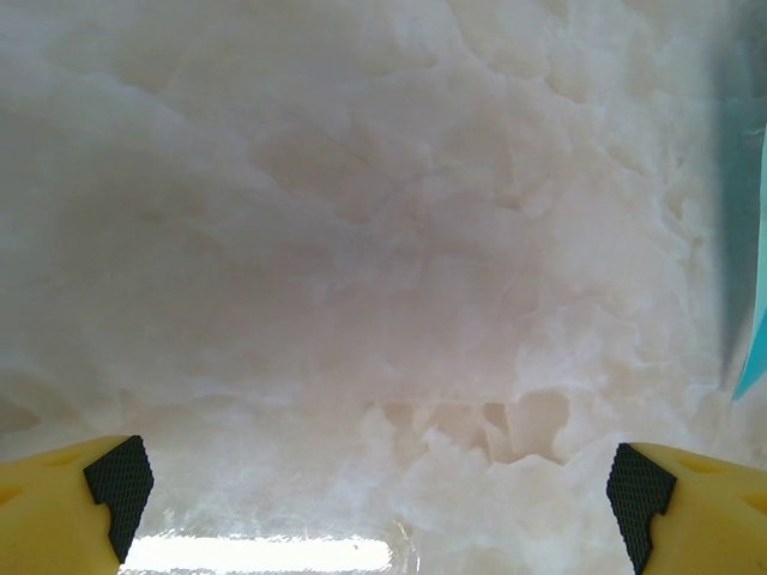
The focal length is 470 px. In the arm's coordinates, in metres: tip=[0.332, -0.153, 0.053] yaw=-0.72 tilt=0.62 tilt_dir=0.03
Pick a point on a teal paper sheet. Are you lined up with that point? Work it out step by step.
Teal paper sheet: pixel (755, 368)
Spot straight below the gripper: (311, 409)
Error right in the picture ≈ 0.212 m
Error up in the picture ≈ -0.007 m (as if seen from straight overhead; perspective puts the point's pixel above the landing spot)
Picture right, in the arm's axes = (cos(yaw), sin(yaw)) = (cos(-0.72), sin(-0.72)) = (0.752, -0.659)
Picture up, in the arm's axes = (-sin(yaw), cos(yaw)) = (0.659, 0.752)
Move = error right × picture right + error up × picture up = 0.212 × (0.752, -0.659) + (-0.007) × (0.659, 0.752) = (0.155, -0.145) m
Goal = tip + move = (0.332, -0.153) + (0.155, -0.145) = (0.487, -0.298) m
Length of the move = √(0.155² + (-0.145)²) = 0.212 m
Lined up (within 0.02 m)? 0.212 ≥ 0.02, so no
